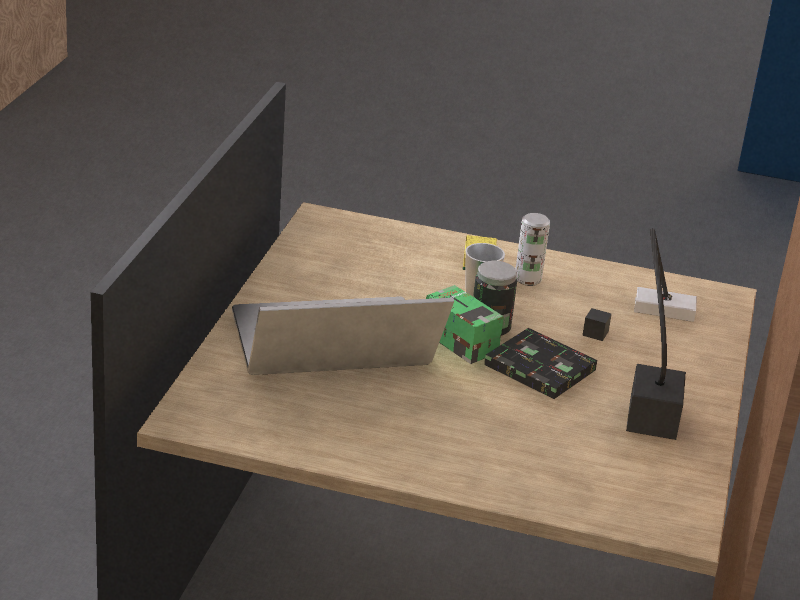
(1) If I'm looking through this camera, how far away is the jar @ (497, 289)?
Solution: 2.84 m
(2) Can you tell how far the can @ (532, 249) is from the camera?
Solution: 3.02 m
(3) distance from camera to the laptop @ (340, 333)?
Solution: 2.66 m
